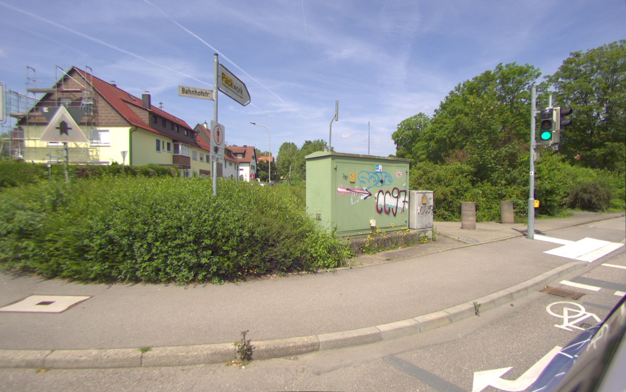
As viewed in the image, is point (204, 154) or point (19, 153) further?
point (204, 154)

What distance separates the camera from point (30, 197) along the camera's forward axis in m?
5.13

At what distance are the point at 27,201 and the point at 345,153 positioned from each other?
5.53 metres

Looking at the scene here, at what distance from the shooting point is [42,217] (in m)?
4.62

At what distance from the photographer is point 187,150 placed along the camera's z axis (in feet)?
131

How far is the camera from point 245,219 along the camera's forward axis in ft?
16.2

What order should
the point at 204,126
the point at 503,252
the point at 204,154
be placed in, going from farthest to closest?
the point at 204,126 > the point at 204,154 > the point at 503,252

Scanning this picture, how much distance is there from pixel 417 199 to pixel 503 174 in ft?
35.2

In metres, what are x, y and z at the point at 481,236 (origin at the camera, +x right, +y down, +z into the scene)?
(4.83, 1.20, 9.04)

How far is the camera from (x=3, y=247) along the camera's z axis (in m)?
4.77

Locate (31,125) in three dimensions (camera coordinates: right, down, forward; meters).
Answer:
(-24.76, -5.75, 28.87)

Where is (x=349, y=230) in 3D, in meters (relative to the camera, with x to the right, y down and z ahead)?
(0.89, 0.81, 7.10)

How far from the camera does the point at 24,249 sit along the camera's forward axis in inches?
184

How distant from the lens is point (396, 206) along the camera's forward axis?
8.06 metres

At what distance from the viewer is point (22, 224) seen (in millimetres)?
4589

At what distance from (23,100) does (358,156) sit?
36889mm

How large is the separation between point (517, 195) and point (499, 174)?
1.28 metres

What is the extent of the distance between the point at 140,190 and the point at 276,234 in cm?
209

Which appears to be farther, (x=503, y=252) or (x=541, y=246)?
(x=541, y=246)

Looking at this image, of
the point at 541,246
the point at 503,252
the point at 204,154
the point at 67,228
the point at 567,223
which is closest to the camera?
the point at 67,228

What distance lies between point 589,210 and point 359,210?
66.4ft

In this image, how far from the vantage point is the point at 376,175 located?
7616mm

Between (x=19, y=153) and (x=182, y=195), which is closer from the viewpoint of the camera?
(x=182, y=195)
